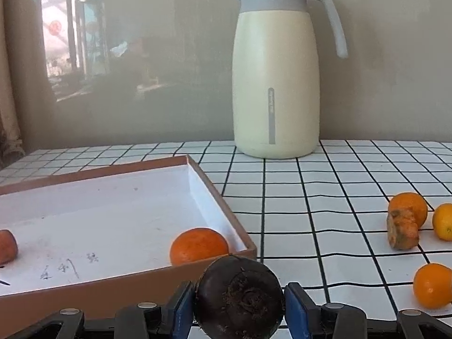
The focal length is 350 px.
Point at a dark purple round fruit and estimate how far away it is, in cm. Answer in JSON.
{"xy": [239, 304], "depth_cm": 13.4}
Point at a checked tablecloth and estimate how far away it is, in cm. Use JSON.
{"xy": [335, 182], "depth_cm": 42.9}
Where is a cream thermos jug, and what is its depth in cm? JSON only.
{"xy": [276, 68], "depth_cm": 45.6}
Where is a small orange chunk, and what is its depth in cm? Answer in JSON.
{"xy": [1, 246], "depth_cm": 26.5}
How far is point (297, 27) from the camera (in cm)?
44.3
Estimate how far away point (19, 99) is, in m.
0.640
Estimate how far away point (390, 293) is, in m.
0.235
